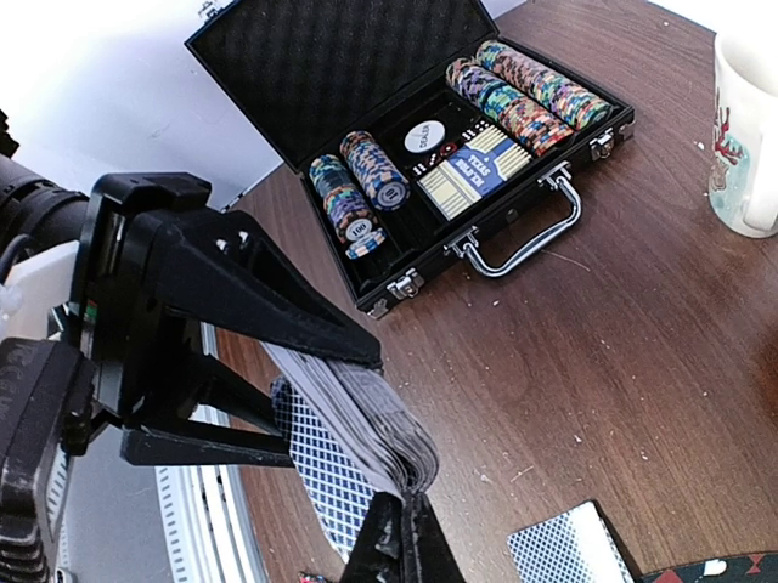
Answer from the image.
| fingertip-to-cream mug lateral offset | Right: 22.0 centimetres. |
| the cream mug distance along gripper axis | 14.0 centimetres. |
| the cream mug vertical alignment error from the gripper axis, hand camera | Up: 7.6 centimetres. |
